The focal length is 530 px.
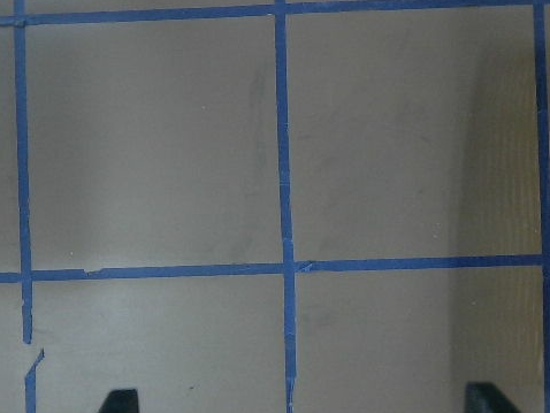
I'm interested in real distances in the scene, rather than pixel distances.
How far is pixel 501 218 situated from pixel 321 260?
6.63 inches

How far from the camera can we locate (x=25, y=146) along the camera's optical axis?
1.595 feet

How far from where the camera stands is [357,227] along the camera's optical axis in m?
0.493

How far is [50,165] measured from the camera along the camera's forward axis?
1.598ft

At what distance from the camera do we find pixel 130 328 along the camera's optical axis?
0.491 m

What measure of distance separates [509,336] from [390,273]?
0.404 feet

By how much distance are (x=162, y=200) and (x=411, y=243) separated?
23.1 cm

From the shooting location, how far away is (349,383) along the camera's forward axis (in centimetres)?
49.5

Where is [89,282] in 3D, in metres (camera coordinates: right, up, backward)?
(-0.172, -0.070, -0.490)

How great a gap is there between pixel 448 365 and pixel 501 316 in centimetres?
6.6

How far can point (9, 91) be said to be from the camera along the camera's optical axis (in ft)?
1.591

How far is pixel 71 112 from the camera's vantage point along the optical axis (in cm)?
48.7

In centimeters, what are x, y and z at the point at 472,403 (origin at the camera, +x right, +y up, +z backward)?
(5.2, -5.2, -14.2)

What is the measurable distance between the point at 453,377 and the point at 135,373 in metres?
0.294

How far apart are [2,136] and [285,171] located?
26.3 centimetres

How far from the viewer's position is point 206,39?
0.488m

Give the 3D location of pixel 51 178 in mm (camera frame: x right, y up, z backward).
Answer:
(-207, 26, -487)

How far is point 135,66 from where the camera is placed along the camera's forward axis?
1.598 ft
